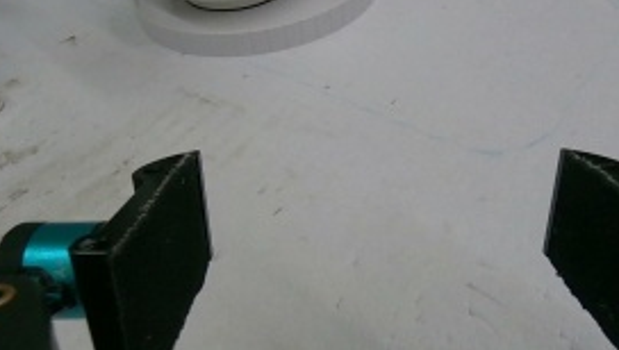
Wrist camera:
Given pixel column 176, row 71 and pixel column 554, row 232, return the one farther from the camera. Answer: Pixel column 176, row 71
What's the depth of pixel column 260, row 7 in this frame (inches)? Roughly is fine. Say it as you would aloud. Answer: Twelve inches
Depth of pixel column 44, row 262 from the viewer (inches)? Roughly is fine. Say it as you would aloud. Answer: Three inches
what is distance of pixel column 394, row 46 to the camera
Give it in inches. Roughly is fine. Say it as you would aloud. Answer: Eleven inches
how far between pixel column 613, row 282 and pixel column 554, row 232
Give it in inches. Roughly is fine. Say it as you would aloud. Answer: One inch
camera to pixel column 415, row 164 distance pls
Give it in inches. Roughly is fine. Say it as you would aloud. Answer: Nine inches
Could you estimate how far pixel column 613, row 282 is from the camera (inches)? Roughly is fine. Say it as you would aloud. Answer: Three inches
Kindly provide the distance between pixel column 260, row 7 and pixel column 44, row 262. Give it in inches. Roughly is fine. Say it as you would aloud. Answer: Ten inches
